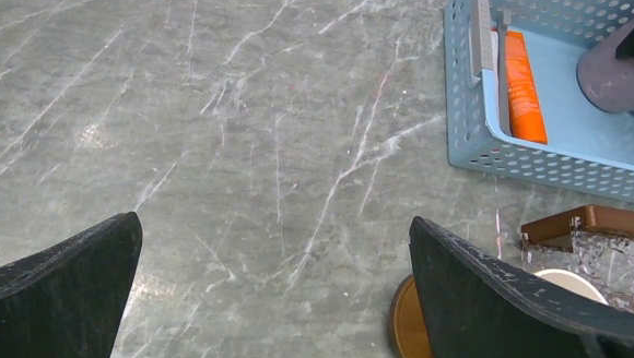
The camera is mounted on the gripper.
* **the point at (547, 348) camera distance (mm):** 71
* **the point at (438, 270) camera distance (mm):** 122
* **the point at (447, 301) camera distance (mm):** 115
* **the point at (148, 355) camera distance (mm):** 328
* **the point at (68, 67) camera distance (mm):** 375
* **the point at (530, 350) camera distance (mm):** 76
* **the point at (422, 9) distance from lens (mm):** 519
* **the point at (148, 355) ↔ the point at (530, 350) distance (mm):** 311
